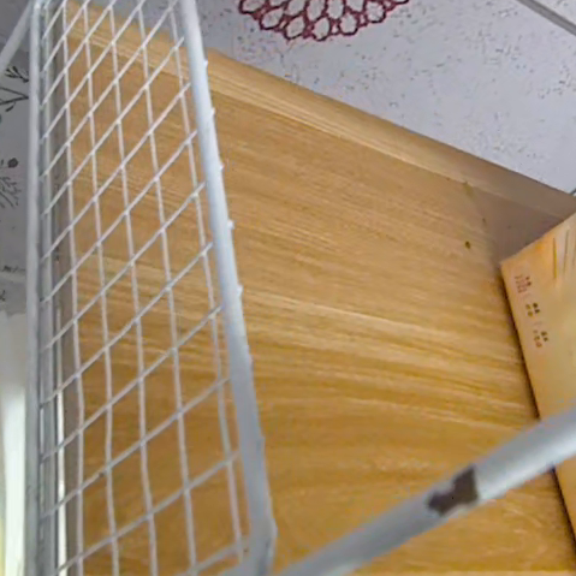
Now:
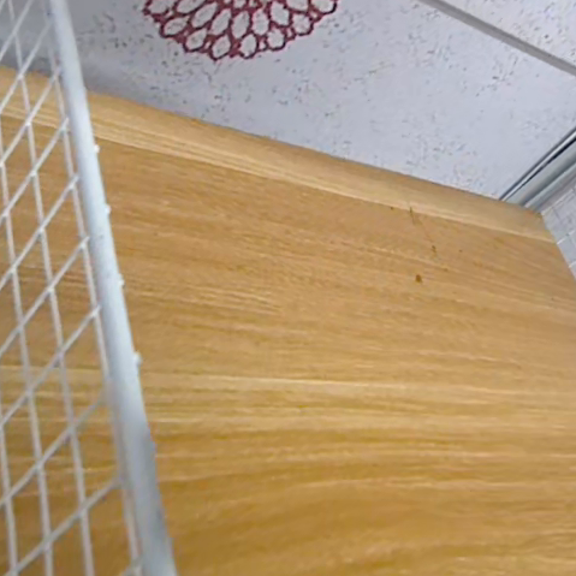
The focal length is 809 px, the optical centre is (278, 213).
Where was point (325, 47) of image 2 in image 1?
[395, 37]
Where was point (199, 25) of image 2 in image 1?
[276, 4]
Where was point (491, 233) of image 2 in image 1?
[541, 215]
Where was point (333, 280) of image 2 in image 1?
[387, 232]
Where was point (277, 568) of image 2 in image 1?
[318, 460]
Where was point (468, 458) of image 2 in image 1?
[497, 405]
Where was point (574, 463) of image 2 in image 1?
out of view
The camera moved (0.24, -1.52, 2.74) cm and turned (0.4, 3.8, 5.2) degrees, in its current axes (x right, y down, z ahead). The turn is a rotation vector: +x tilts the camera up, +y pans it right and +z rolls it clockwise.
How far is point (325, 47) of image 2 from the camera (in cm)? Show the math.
In image 1: (395, 37)
Lens distortion: small, but non-square pixels can throw off triangulation
Estimated depth ≈ 66.1 cm
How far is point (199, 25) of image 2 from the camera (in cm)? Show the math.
In image 1: (276, 4)
Lens distortion: small, but non-square pixels can throw off triangulation
Estimated depth ≈ 60.9 cm
